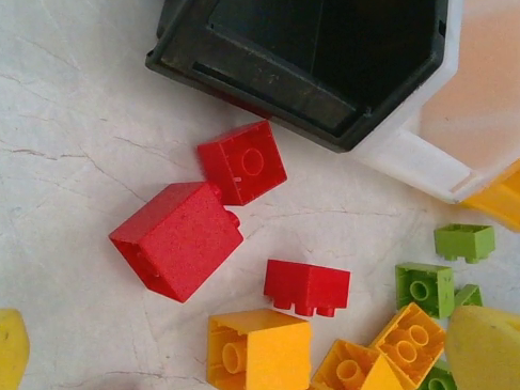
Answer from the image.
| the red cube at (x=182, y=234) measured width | 4.6 centimetres |
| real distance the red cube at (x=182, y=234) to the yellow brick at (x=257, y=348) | 6.4 centimetres |
